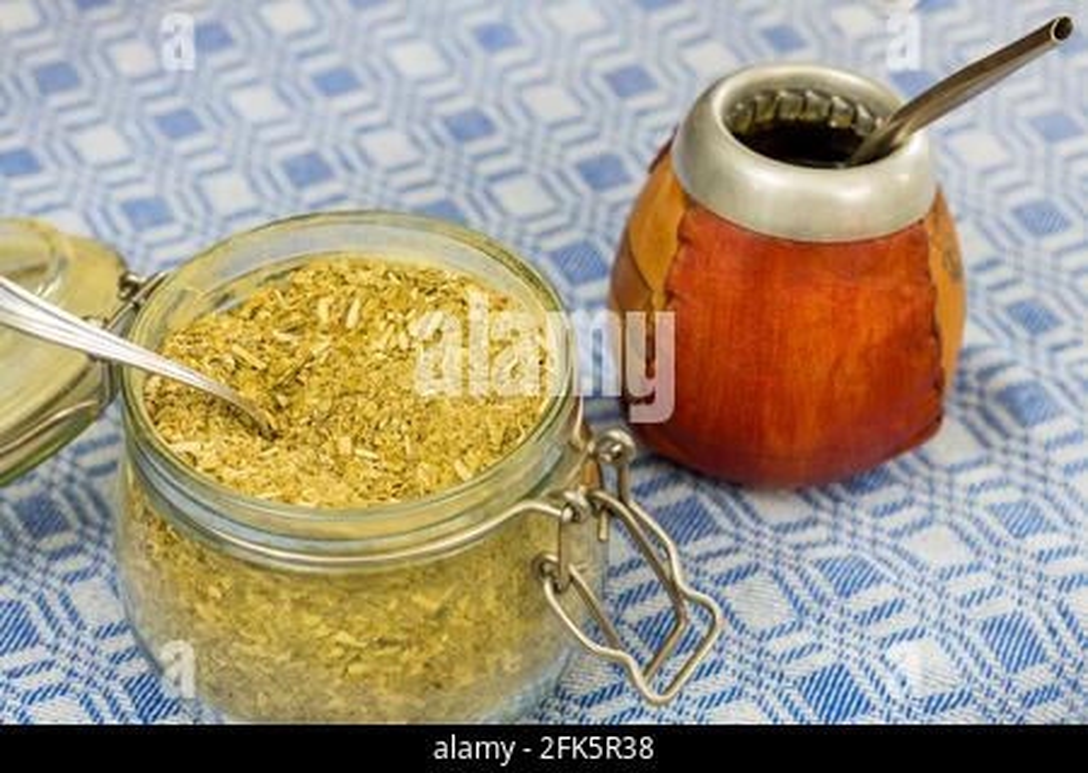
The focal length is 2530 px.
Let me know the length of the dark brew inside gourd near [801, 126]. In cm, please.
3.7cm
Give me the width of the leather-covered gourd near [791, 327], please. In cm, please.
8.3cm
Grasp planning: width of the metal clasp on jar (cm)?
3.0cm
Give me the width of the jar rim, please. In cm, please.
9.6cm
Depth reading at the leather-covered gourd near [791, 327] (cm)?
60.2cm
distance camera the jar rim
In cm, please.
52.4cm
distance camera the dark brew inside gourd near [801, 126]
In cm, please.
63.0cm
